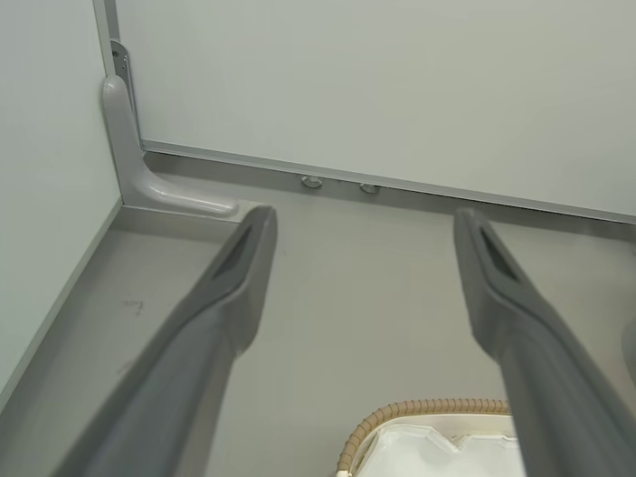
pixel (262, 472) or pixel (228, 305) in front: pixel (228, 305)
depth order pixel (254, 251) vs pixel (450, 284) - farther: pixel (450, 284)
sensor-to-pixel (240, 450) distance: 497 millimetres
range to pixel (379, 376): 573 millimetres
pixel (445, 100) camera range: 621 millimetres
measured distance pixel (240, 450) to pixel (450, 284): 383 millimetres
Euclidean pixel (228, 305)–pixel (379, 376): 526 millimetres
